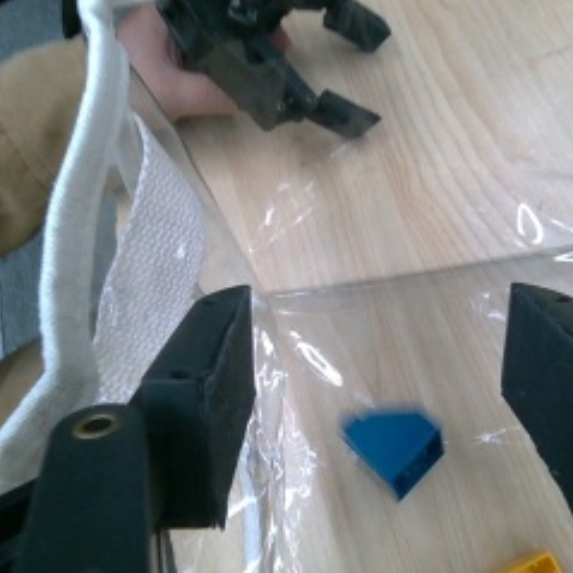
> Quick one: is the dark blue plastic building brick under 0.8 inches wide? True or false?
false
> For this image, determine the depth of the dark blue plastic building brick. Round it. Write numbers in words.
ten inches
